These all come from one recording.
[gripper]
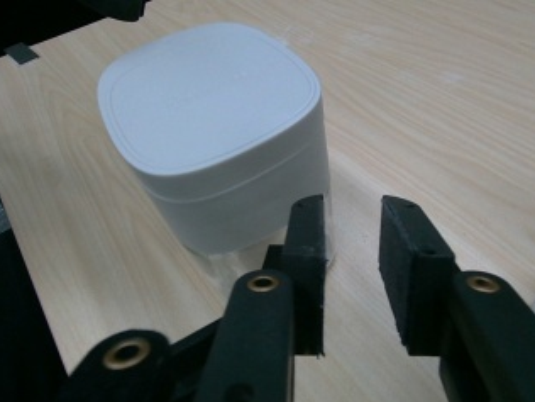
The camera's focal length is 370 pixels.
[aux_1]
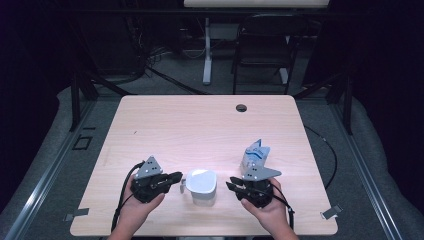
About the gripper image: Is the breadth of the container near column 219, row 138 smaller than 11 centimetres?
yes
